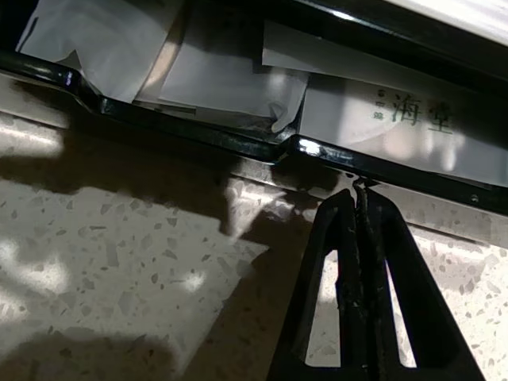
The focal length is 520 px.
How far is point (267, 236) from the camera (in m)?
0.16
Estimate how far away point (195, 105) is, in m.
0.13
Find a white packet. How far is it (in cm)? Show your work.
Position in the image: (434, 134)
Opposite edges: (304, 103), (498, 142)
Size in pixels = √((498 − 304)² + (142 − 103)²) = 198 px
Real size ≈ 5.6 cm
Distance from the camera = focal length × real size ÷ size in pixels = 520 × 5.6 ÷ 198 = 14.7 cm
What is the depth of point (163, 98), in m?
0.13
